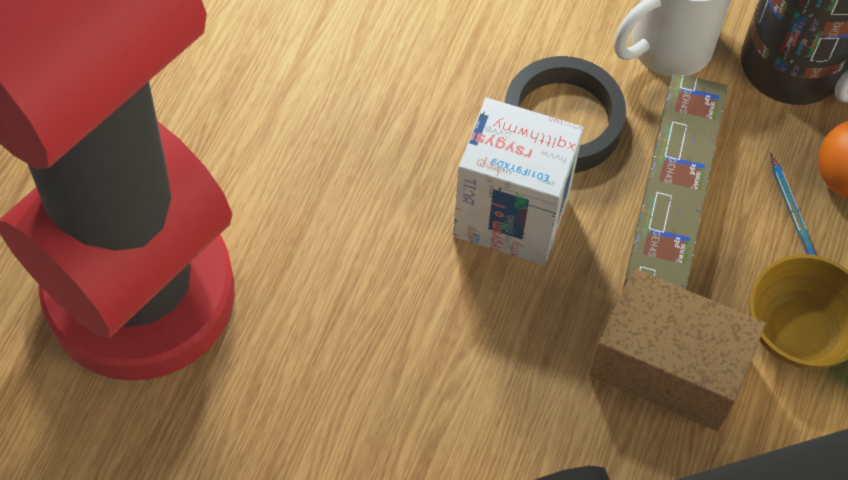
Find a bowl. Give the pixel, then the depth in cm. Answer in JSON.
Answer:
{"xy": [803, 310], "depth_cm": 114.9}

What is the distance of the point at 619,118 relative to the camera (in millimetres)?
1202

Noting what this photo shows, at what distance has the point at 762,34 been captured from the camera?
1.198m

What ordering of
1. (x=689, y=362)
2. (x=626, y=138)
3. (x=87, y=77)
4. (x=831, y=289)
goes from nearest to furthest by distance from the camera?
(x=87, y=77) < (x=689, y=362) < (x=831, y=289) < (x=626, y=138)

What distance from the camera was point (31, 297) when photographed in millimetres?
1145

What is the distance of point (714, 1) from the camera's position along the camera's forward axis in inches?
45.72

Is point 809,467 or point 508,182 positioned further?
point 508,182

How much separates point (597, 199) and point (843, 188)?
0.628ft

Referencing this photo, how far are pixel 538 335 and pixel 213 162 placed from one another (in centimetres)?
29.8

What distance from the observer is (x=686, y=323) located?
1.078 m

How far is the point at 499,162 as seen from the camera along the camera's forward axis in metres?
1.081

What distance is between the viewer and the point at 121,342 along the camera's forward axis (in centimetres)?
109.1

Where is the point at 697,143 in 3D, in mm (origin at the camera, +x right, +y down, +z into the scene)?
(216, -76, 1178)

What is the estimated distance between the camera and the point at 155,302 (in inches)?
42.38

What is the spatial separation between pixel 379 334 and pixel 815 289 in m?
0.337

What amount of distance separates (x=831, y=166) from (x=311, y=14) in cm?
44.8

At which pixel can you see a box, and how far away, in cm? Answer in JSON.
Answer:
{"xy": [676, 349], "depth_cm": 106.8}

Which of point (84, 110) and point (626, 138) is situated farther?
point (626, 138)

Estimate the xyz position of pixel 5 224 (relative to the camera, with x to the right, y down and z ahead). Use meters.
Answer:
(-0.280, -0.010, 1.000)
